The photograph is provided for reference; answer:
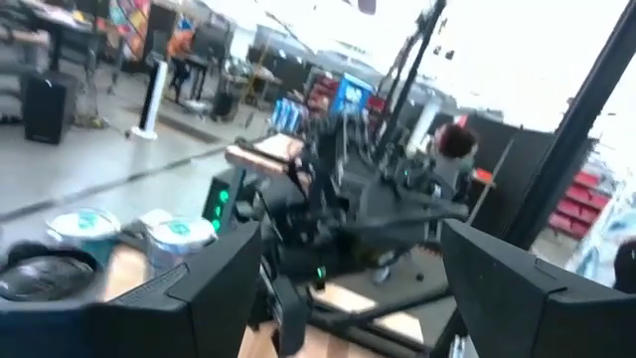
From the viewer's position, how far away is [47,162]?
260.7 centimetres

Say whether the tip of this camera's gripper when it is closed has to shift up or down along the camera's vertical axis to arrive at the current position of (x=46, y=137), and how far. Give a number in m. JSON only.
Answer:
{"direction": "up", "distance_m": 0.419}

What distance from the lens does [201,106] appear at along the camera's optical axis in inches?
215.64

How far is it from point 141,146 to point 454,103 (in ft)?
13.710

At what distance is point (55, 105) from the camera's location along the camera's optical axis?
2.829 meters

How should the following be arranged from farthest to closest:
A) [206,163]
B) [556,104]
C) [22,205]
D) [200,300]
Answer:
1. [556,104]
2. [206,163]
3. [22,205]
4. [200,300]

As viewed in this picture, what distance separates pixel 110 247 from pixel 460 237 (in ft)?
1.042

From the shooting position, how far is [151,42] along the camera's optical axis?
494.4 centimetres

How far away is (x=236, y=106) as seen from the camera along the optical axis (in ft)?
18.258

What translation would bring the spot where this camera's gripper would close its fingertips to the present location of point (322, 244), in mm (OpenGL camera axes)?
(-8, -41, -202)

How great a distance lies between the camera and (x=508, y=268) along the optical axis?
7.0cm

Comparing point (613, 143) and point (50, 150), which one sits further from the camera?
point (613, 143)

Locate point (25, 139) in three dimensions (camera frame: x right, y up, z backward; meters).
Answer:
(-2.611, 0.373, -2.823)

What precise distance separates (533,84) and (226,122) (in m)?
4.822

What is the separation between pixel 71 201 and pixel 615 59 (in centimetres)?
284.1

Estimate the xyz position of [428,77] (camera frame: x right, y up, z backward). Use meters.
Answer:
(1.590, 1.530, -4.690)

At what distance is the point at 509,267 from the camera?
0.070 meters

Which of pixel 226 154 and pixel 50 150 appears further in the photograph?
pixel 50 150

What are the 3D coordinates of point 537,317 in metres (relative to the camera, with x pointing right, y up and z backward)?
(0.042, -0.026, -0.062)

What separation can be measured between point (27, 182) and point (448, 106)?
479.4 cm

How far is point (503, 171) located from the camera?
3.709 m

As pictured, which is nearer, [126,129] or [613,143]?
[126,129]

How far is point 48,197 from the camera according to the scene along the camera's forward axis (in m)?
2.202

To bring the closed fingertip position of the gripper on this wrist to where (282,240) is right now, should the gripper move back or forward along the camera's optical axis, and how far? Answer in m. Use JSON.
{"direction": "forward", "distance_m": 0.192}

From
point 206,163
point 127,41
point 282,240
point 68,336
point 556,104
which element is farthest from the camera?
point 127,41

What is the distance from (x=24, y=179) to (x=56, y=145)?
0.770m

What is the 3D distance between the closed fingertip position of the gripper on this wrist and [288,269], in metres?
0.197
